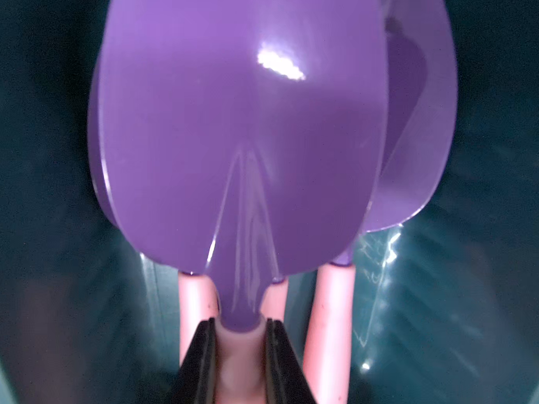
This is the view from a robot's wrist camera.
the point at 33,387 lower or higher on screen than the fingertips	lower
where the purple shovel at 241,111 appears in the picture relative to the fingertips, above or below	above
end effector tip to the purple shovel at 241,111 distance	7.4 cm
